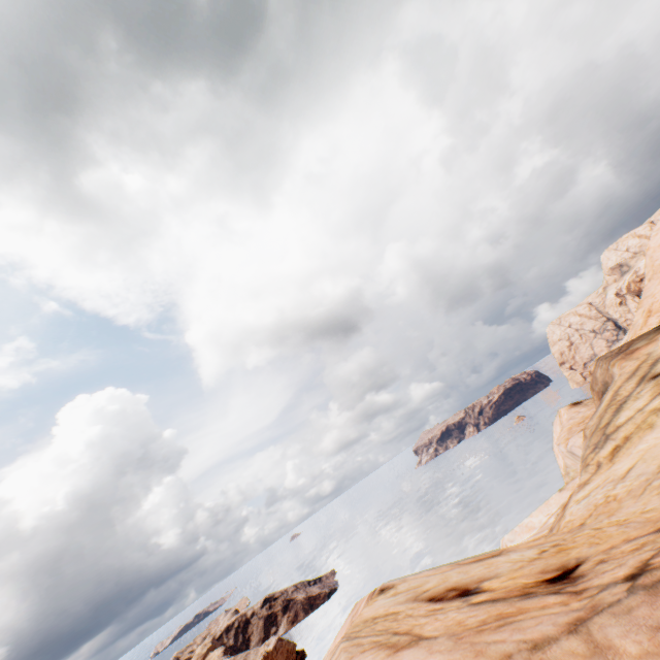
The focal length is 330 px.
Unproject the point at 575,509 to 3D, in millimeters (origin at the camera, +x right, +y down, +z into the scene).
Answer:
(6073, 4443, 8148)

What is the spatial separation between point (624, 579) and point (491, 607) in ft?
5.26

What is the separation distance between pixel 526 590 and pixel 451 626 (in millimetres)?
1302

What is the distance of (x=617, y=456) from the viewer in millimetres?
9562

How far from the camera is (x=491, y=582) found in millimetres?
5445

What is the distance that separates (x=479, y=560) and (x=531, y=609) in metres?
3.76

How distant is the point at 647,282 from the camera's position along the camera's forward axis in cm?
2141

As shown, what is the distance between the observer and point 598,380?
49.5ft

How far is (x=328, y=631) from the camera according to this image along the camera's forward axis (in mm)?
74000

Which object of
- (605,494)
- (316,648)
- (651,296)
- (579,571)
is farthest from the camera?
(316,648)

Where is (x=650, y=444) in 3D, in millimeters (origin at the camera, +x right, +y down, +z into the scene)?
(8521, 3060, 8781)

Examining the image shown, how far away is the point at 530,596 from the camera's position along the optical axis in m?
4.34

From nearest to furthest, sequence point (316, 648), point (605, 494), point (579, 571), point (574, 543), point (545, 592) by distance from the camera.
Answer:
1. point (545, 592)
2. point (579, 571)
3. point (574, 543)
4. point (605, 494)
5. point (316, 648)

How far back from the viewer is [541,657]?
307cm

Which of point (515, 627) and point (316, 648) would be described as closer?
point (515, 627)

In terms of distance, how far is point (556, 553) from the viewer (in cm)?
594

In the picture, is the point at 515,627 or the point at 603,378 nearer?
the point at 515,627

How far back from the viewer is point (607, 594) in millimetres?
3586

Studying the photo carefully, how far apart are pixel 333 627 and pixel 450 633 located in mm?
94606

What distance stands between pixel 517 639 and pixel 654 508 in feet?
14.0

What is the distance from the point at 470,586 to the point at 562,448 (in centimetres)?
2517

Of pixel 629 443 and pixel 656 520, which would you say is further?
pixel 629 443

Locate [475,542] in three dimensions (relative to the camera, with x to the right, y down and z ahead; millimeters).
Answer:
(30152, 44002, 68188)
